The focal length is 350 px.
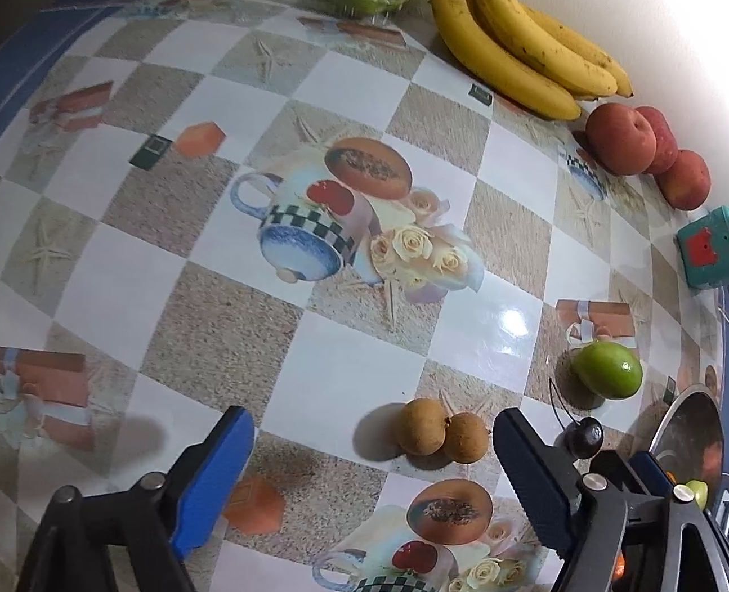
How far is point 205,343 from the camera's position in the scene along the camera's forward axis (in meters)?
0.151

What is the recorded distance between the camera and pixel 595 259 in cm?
22.1

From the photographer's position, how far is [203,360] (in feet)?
0.489

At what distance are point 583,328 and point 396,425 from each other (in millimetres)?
148

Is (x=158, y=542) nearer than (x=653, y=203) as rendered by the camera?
Yes

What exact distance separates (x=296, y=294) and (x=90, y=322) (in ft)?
0.373

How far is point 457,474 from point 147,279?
19.0cm

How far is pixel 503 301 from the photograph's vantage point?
0.630ft

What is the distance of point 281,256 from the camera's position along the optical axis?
0.170 metres

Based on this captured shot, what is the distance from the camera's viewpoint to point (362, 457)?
6.06 inches

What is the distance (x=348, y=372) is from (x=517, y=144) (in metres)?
0.208

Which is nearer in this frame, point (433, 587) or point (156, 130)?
point (433, 587)

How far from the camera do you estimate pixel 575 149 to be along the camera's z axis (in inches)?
9.91

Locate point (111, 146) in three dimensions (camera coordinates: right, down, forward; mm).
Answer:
(-161, -98, 161)

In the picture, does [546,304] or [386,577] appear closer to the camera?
[386,577]

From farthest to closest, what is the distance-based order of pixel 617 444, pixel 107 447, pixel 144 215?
1. pixel 617 444
2. pixel 144 215
3. pixel 107 447

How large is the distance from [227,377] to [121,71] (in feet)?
0.806

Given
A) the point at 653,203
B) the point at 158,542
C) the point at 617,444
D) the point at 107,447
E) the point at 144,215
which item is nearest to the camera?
the point at 158,542

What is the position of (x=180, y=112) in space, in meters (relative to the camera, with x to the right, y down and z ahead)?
(-0.118, -0.119, 0.176)

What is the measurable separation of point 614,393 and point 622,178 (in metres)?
0.231

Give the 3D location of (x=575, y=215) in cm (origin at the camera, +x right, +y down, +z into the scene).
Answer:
(16.1, -6.4, 22.6)

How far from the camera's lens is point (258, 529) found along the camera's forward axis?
13.2 centimetres

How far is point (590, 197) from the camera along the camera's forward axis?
237 mm
